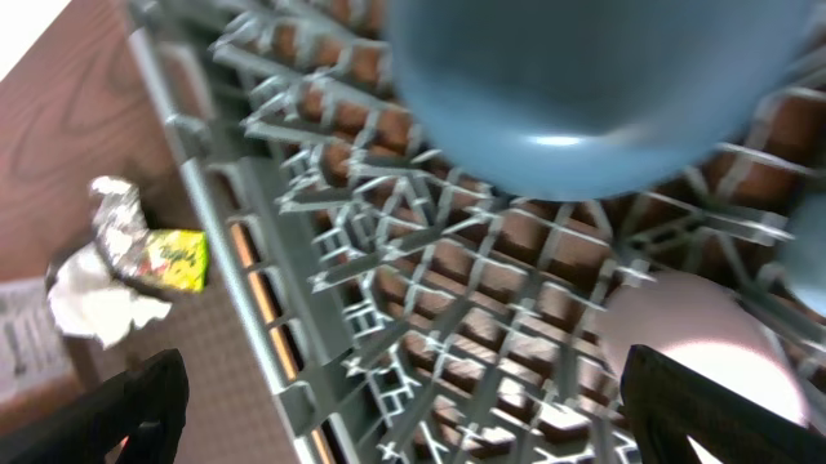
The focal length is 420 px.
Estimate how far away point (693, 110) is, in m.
0.162
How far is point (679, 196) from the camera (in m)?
0.247
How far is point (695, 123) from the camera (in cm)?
16.5
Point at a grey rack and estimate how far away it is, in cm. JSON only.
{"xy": [420, 284], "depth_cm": 30.0}
